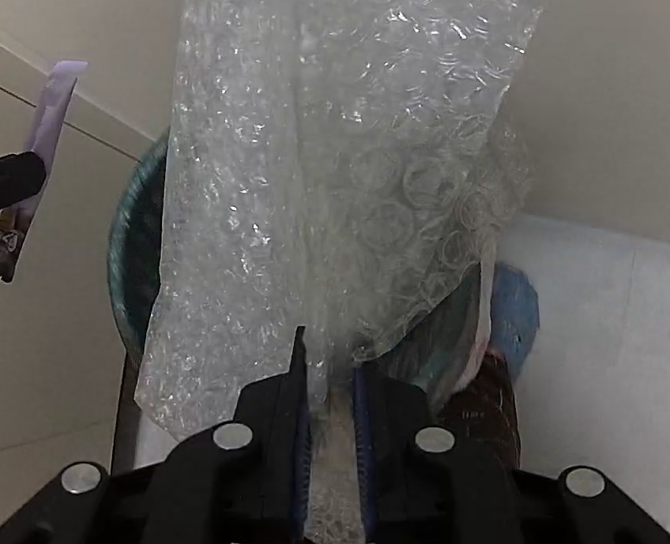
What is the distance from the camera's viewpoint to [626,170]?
0.421 m

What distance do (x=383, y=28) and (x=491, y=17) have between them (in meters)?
0.030

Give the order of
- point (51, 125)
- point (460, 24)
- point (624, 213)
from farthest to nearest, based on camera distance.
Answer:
1. point (624, 213)
2. point (51, 125)
3. point (460, 24)

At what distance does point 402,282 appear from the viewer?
0.117m

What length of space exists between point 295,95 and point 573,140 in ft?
1.188

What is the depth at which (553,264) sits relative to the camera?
749 millimetres

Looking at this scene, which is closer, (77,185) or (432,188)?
(432,188)

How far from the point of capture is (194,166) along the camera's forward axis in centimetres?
13.0

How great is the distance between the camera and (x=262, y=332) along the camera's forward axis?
0.402 ft

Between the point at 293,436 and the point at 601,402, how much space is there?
2.686 feet

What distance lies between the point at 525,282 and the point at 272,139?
2.248ft

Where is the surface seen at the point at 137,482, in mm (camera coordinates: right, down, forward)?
(-32, 35, 69)

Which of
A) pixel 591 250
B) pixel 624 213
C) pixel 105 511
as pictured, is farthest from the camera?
pixel 591 250

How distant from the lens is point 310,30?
0.116 metres

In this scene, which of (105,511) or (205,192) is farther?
(205,192)

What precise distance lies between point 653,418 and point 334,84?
870 mm

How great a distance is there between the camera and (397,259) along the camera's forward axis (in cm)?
11.6

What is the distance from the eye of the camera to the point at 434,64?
0.113 meters

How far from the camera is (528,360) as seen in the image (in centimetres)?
75.6

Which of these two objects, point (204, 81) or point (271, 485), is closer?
point (271, 485)

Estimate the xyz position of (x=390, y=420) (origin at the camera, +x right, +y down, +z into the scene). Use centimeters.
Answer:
(1.0, 2.6, 8.3)

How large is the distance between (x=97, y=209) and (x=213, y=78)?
645mm

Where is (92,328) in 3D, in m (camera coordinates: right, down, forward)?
(-0.401, 0.100, 0.734)
